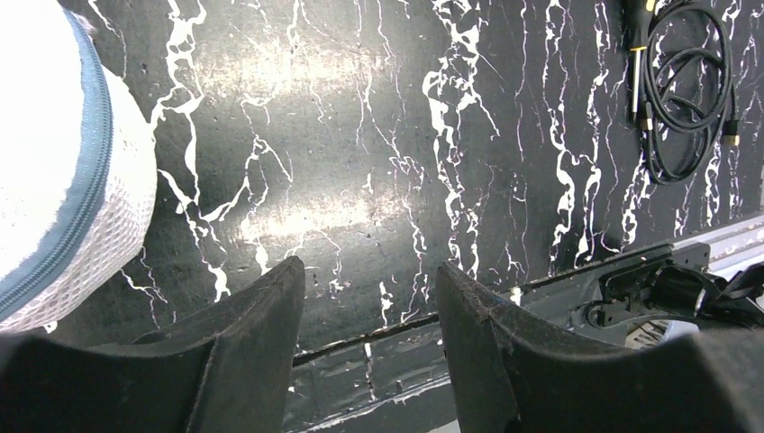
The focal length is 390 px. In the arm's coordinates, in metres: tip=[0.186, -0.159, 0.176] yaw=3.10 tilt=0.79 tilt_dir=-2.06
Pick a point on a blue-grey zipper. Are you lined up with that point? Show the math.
Blue-grey zipper: pixel (24, 281)
Going straight down, the gripper lands at: (285, 207)
Error right in the image ≈ -0.114 m
Error up in the image ≈ 0.000 m
Image right, in the arm's axes = (cos(yaw), sin(yaw)) = (cos(3.10), sin(3.10)) = (-0.999, 0.042)
Image up, in the arm's axes = (-sin(yaw), cos(yaw)) = (-0.042, -0.999)
Move = error right × image right + error up × image up = -0.114 × (-0.999, 0.042) + 0.000 × (-0.042, -0.999) = (0.114, -0.005) m
New position = tip + move = (0.186, -0.159) + (0.114, -0.005) = (0.300, -0.164) m
Length of the move = √(0.114² + (-0.005)²) = 0.114 m
Lined up (within 0.02 m)? 0.114 ≥ 0.02, so no
